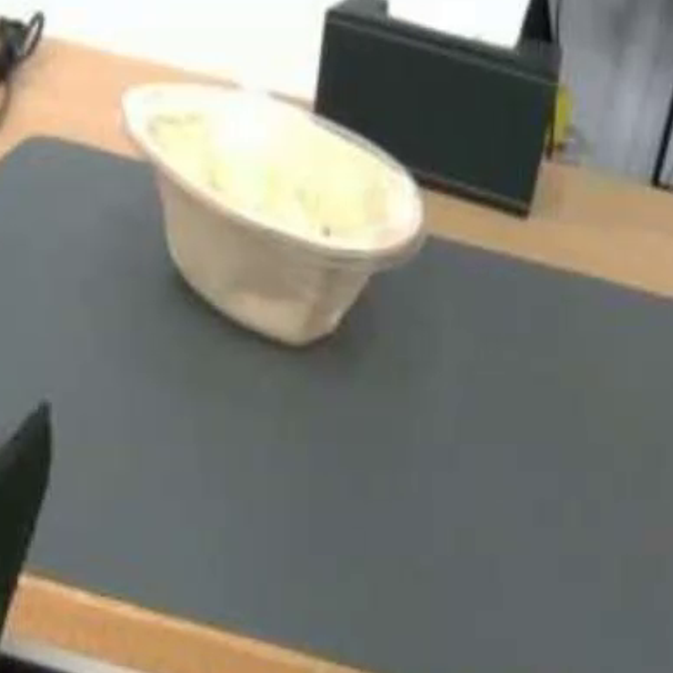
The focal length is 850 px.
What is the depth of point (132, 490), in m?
0.377
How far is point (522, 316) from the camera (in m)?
0.571
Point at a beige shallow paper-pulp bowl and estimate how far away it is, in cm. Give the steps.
Location: (241, 229)
Opposite edges: (143, 152), (379, 269)
Apparent size = sqrt((379 - 143)^2 + (269 - 152)^2) = 263 px
True size: about 14.0 cm
Depth = focal length * true size / apparent size = 850 * 14.0 / 263 = 45.2 cm
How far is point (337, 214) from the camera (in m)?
0.526
